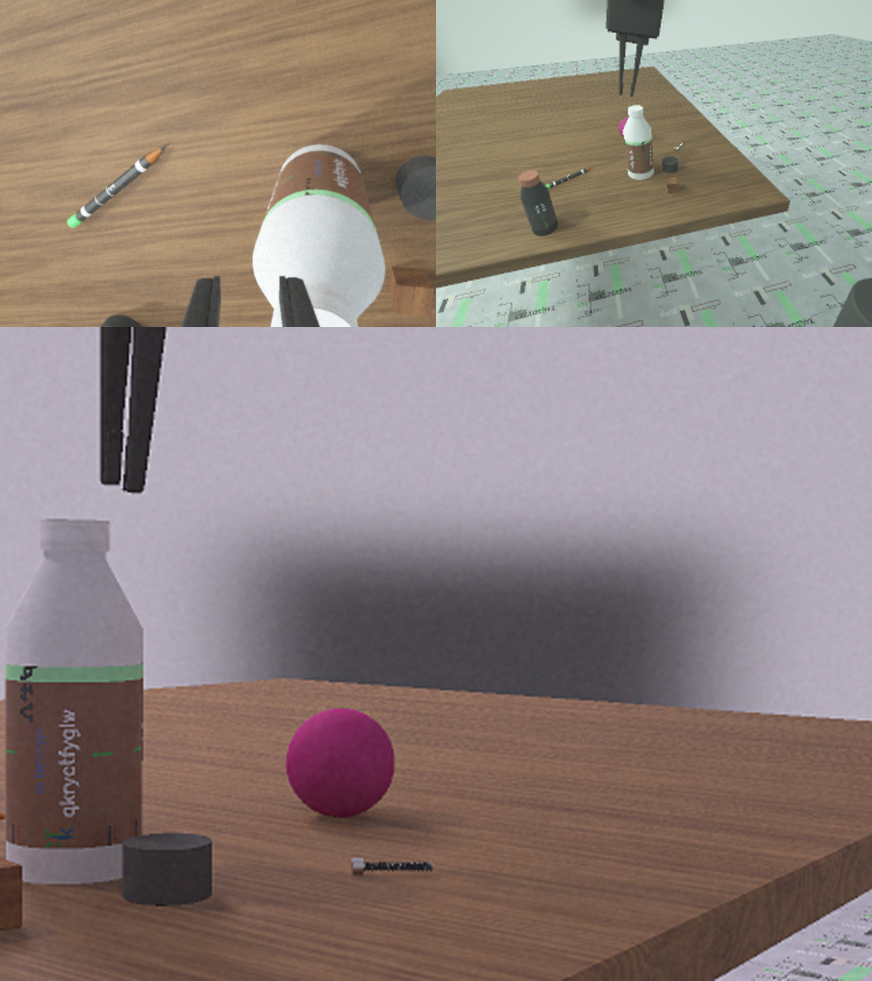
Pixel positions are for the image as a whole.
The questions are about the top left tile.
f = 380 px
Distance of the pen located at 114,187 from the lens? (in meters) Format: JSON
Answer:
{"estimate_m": 0.302}
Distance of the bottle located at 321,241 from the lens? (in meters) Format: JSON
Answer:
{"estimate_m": 0.148}
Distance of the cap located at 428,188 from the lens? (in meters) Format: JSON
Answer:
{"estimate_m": 0.225}
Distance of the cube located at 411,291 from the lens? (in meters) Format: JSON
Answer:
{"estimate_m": 0.247}
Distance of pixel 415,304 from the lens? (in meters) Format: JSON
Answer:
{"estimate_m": 0.249}
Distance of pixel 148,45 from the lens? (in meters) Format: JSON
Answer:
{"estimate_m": 0.269}
